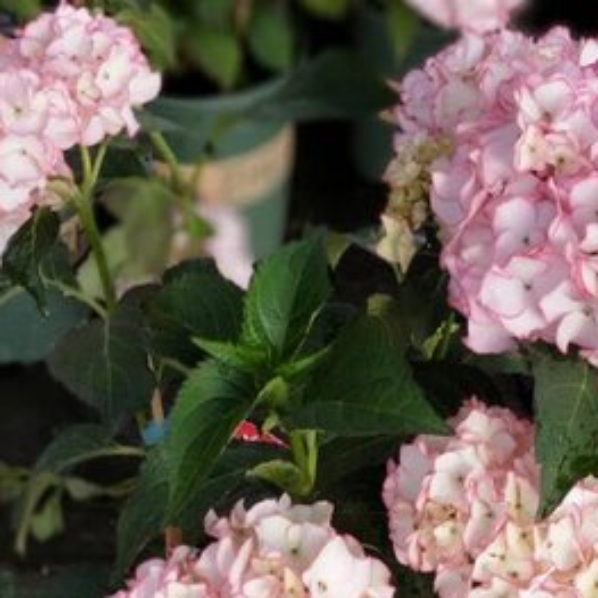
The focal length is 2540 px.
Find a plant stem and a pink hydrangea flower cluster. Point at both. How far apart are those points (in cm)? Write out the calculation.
Plant stem: at (92, 219), depth ≈ 118.7 cm
Pink hydrangea flower cluster: at (596, 210), depth ≈ 102.7 cm
Offset in the image plane ≈ 22.1 cm
Depth offset = 118.7 - 102.7 = 16.0 cm
Distance = √(offset in the image plane² + depth offset²) = √(22.1² + 16.0²) = 27.3 cm
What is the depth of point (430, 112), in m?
1.133
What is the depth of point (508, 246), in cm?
102.9
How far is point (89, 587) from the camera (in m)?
1.191
